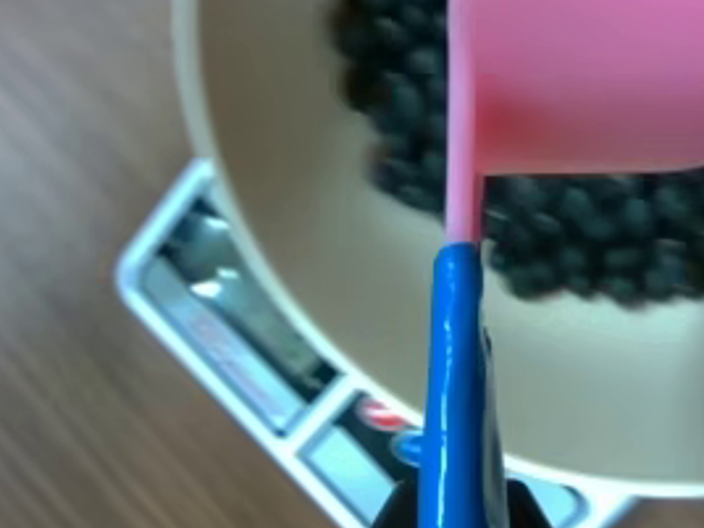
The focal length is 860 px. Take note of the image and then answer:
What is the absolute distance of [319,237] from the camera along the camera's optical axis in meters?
0.175

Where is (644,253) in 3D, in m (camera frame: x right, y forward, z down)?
(0.068, 0.190, -0.002)

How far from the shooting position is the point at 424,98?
0.191 meters

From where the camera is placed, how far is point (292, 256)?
0.542ft

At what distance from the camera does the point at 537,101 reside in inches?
3.67

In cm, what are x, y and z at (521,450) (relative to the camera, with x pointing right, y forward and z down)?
(3.0, 14.9, 3.3)

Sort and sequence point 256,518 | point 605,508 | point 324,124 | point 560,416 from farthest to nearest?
point 256,518
point 605,508
point 324,124
point 560,416

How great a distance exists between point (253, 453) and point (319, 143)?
0.129 m

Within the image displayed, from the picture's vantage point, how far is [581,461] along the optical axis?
5.79 inches

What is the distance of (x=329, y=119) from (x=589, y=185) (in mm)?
60

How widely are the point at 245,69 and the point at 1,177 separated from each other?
161 millimetres

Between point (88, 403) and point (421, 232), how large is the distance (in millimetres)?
151

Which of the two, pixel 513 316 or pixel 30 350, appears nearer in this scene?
pixel 513 316

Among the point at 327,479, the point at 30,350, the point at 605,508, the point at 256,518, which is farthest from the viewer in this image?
the point at 30,350

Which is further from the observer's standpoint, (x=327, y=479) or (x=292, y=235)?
(x=327, y=479)

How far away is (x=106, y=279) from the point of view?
291 millimetres

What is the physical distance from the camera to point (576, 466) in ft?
0.477

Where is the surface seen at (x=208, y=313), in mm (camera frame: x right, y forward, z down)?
(-41, 260, 14)

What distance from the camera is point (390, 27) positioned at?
0.628 feet

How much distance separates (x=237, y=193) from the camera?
0.160 meters

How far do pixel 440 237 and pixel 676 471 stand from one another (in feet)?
0.267

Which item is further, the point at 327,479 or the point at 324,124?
the point at 327,479
